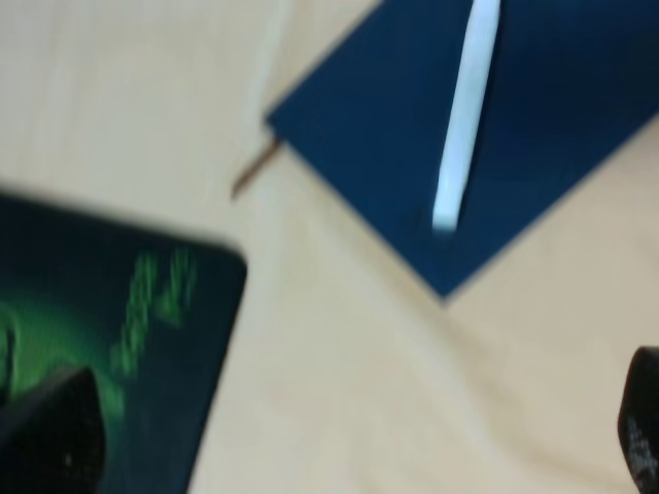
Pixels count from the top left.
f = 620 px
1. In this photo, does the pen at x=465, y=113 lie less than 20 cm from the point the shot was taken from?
no
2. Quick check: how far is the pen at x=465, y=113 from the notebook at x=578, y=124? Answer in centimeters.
Roughly 6.2 cm in a straight line.
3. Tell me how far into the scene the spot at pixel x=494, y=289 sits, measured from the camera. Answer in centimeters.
It's 36.9 cm away.
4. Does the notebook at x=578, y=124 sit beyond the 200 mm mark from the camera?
yes
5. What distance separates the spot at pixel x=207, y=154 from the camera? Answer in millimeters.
390 mm or so.
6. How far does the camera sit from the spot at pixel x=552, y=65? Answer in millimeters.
It's roughly 349 mm from the lens.
